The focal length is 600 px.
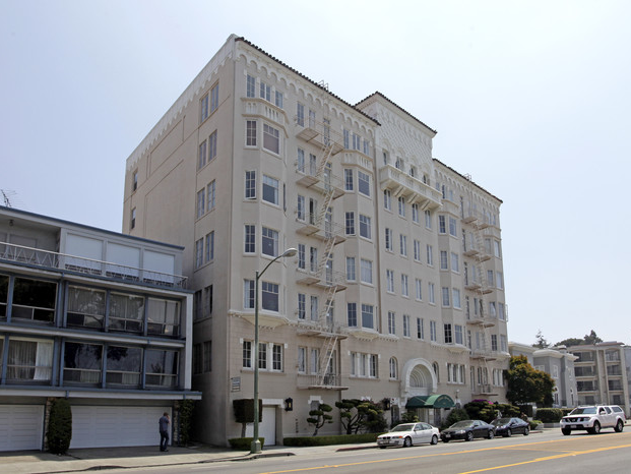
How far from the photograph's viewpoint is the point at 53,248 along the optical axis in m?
31.9

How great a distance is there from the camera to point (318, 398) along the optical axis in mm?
36750

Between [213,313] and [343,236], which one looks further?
[343,236]

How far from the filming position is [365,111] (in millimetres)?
49088

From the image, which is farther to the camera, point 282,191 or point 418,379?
point 418,379

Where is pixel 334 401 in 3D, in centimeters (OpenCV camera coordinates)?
(122, 1031, 3783)

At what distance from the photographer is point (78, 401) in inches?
1124

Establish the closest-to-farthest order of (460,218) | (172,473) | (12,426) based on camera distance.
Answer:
(172,473)
(12,426)
(460,218)

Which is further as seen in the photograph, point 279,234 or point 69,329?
point 279,234

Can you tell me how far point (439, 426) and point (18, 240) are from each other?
105ft

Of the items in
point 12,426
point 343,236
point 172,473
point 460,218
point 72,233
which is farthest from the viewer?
point 460,218

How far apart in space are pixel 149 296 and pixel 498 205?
44.2m

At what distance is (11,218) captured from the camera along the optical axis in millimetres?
29923

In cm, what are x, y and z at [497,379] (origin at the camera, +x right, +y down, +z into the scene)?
(1730, 1358, 5712)

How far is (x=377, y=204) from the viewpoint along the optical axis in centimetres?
4530

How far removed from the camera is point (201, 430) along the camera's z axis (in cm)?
3344

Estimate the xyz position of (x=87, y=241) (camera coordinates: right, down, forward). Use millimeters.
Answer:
(-12084, 241, 32099)

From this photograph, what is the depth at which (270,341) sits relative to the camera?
113 feet

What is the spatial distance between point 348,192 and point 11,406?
24.9 meters

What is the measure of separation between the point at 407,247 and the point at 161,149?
20.4 m

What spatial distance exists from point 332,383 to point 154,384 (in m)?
11.5

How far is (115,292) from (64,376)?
4817 millimetres

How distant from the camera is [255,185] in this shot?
116 feet
